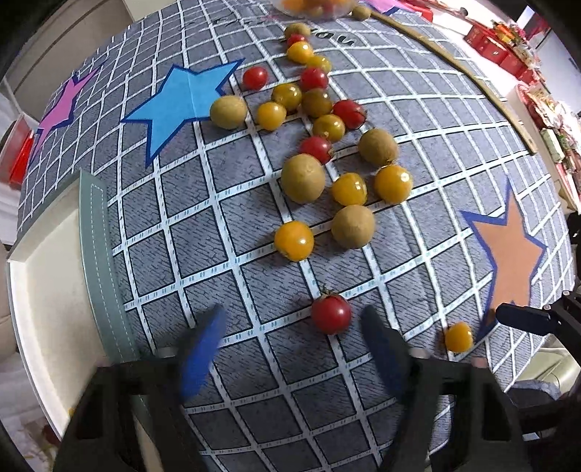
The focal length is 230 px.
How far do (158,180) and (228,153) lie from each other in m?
0.06

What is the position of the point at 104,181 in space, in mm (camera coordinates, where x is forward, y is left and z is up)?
(140, 159, 49)

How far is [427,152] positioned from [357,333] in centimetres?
14.0

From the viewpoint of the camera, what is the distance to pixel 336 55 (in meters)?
0.16

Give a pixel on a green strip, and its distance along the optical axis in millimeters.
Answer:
[102,254], 115 millimeters

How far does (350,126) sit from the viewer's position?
0.14 metres

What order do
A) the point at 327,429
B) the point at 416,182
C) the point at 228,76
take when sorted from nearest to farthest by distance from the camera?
the point at 327,429 < the point at 416,182 < the point at 228,76

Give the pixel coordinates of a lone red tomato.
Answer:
(331, 313)

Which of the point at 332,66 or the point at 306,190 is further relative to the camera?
the point at 332,66

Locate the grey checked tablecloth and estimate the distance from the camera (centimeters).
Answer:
(202,232), 13.0 centimeters

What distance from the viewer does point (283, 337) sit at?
4.69 inches

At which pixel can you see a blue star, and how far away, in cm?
(180,101), 15.3 cm

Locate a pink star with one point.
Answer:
[58,115]

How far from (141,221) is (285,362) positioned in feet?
0.44

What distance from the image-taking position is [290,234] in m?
0.11

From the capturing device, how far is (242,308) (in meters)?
0.12

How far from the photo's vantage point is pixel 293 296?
12.4 centimetres

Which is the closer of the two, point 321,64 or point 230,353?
point 230,353

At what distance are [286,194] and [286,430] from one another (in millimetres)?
150

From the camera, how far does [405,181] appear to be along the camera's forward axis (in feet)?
0.39

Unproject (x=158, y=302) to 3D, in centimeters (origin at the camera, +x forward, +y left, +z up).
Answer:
(12.3, 8.5, -4.2)

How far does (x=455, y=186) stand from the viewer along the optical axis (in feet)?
0.45

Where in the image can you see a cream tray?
[49,291]
